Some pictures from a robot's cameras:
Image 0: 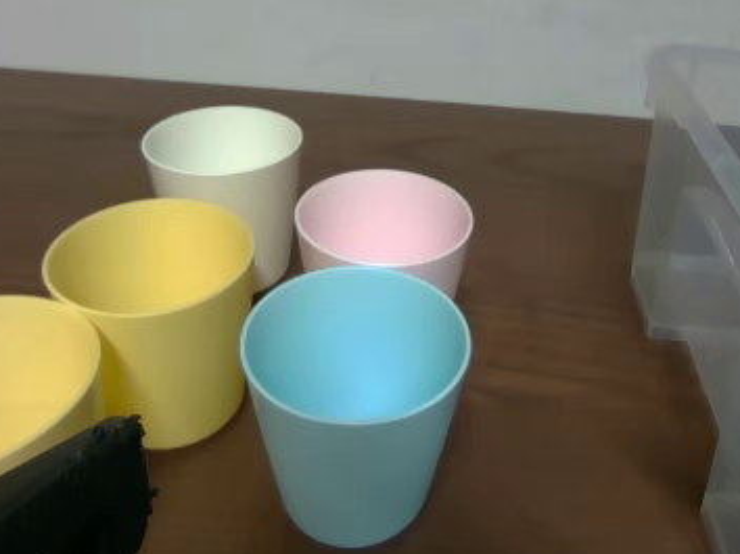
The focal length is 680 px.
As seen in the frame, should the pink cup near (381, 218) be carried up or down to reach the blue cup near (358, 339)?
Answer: Down
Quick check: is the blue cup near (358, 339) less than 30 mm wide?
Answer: Nope
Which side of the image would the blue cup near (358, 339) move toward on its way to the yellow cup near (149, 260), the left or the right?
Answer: Left
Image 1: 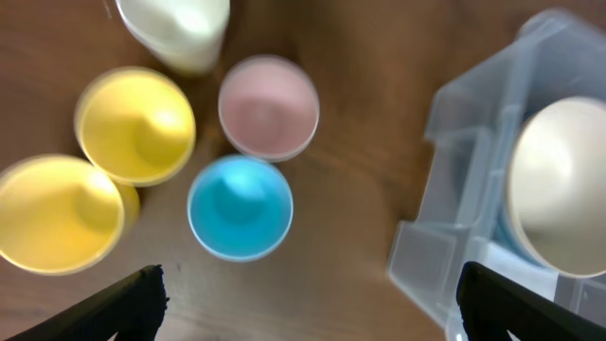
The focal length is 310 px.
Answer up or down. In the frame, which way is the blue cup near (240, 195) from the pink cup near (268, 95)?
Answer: Down
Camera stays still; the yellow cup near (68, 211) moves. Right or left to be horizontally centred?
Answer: Right
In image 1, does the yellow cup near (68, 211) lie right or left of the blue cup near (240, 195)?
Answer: Left
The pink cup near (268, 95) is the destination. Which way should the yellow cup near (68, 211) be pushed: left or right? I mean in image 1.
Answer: Right
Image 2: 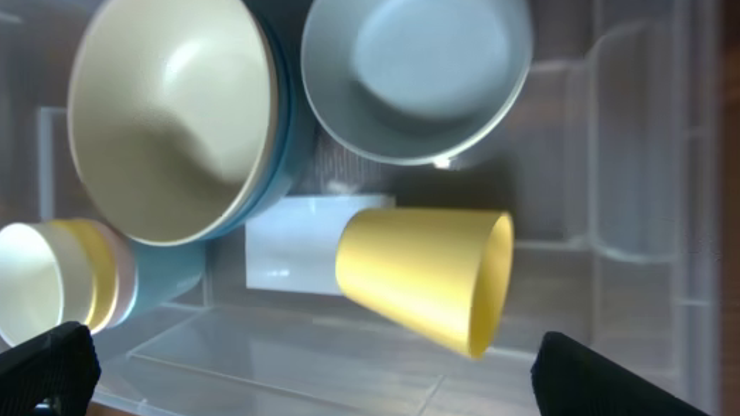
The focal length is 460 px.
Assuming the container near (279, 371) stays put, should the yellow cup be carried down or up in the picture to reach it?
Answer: Down
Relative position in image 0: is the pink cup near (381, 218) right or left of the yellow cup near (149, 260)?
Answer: Right
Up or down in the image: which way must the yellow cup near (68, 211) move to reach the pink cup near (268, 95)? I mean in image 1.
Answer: Up
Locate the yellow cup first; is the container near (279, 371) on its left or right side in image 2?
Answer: Left
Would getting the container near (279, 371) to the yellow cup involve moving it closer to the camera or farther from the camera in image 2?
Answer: Closer
